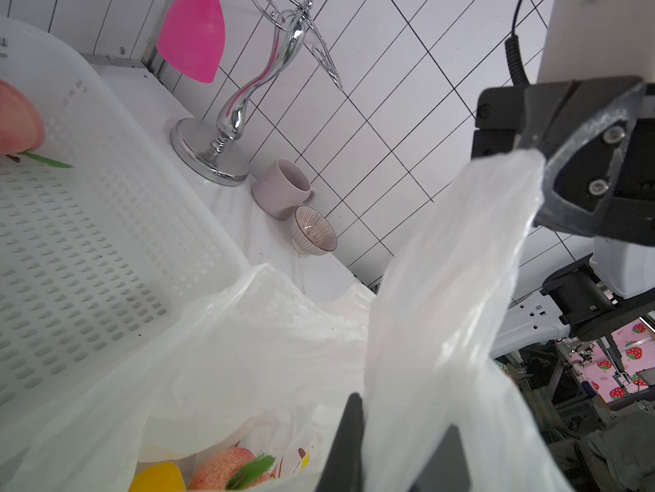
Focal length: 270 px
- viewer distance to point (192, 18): 42.0 centimetres
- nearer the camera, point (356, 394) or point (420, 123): point (356, 394)
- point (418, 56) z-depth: 52.3 centimetres
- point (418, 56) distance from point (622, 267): 46.8 centimetres
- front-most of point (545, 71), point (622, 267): point (545, 71)
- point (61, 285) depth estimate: 30.0 centimetres
